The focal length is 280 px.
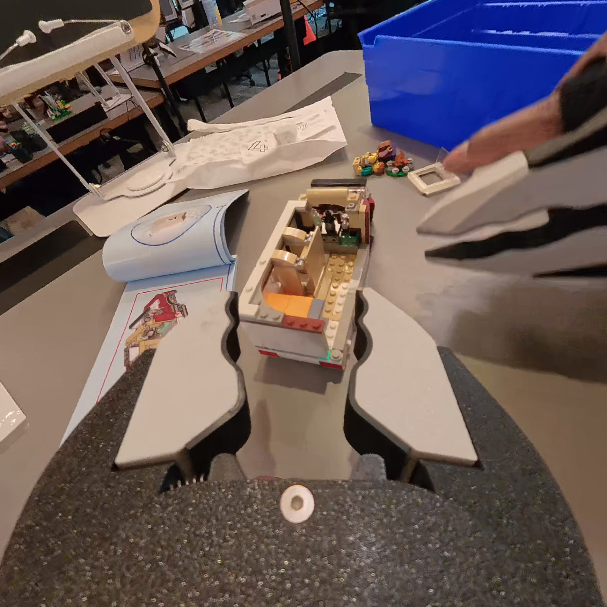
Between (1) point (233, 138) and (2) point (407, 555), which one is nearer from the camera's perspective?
(2) point (407, 555)

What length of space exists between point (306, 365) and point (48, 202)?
1.82m

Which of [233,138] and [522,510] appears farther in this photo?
[233,138]

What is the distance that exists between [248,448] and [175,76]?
5.900 ft

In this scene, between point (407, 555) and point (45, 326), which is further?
point (45, 326)

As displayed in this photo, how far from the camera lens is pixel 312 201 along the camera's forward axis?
8.93 inches

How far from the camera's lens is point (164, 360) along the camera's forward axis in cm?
8.5

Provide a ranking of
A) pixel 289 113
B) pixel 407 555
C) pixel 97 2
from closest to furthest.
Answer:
1. pixel 407 555
2. pixel 97 2
3. pixel 289 113

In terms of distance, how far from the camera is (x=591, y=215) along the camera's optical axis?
0.14 meters

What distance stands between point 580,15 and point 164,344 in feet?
1.82

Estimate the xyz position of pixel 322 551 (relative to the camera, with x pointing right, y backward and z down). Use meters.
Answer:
(0.003, -0.043, 0.039)

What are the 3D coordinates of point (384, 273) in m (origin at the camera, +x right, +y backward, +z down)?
(0.072, -0.254, -0.026)

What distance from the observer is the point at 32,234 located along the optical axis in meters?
0.44

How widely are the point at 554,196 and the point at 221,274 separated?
0.25 meters

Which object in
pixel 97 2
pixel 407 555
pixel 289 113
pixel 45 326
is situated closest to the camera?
pixel 407 555

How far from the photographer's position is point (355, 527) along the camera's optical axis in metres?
0.05

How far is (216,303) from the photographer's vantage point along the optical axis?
0.370ft

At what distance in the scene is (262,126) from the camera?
1.645ft

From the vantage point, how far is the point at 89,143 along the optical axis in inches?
52.37

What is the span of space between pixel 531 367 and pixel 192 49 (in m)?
2.22

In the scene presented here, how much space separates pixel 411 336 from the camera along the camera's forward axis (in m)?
0.10

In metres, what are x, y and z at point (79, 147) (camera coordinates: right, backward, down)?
(-1.045, -1.324, -0.723)

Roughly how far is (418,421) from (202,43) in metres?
2.27
